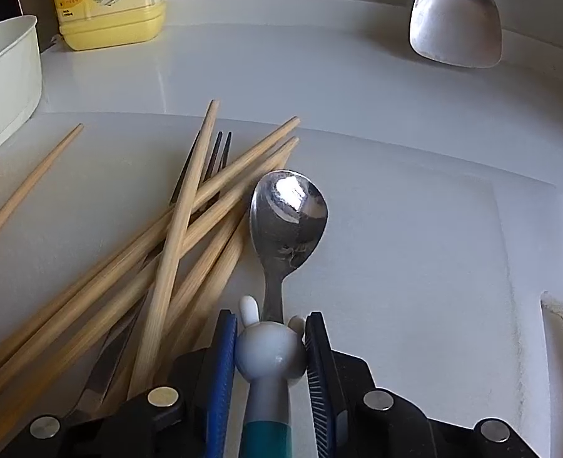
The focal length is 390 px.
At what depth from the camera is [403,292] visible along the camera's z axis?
0.143 metres

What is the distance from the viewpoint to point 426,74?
12.45 inches

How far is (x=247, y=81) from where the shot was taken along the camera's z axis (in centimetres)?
29.7

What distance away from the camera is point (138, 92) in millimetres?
290

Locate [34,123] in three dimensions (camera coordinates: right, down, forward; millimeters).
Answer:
(-193, -84, 250)

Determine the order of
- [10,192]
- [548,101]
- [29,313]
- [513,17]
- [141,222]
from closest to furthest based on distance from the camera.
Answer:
1. [29,313]
2. [141,222]
3. [10,192]
4. [548,101]
5. [513,17]

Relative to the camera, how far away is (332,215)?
0.563 feet

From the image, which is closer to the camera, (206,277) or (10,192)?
(206,277)

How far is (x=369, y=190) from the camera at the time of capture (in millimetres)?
185

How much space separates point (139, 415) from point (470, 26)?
15.22 inches

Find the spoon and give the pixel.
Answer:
(276, 312)

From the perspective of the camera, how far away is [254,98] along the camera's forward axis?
0.275 meters

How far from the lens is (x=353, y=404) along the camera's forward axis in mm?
77

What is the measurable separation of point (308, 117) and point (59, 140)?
17.2 cm

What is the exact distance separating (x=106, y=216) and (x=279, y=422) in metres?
0.133

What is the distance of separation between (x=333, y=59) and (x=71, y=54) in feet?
1.066

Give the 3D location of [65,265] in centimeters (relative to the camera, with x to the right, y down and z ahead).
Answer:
(-9.6, 1.6, 15.2)

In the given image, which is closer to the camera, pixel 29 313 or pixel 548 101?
pixel 29 313
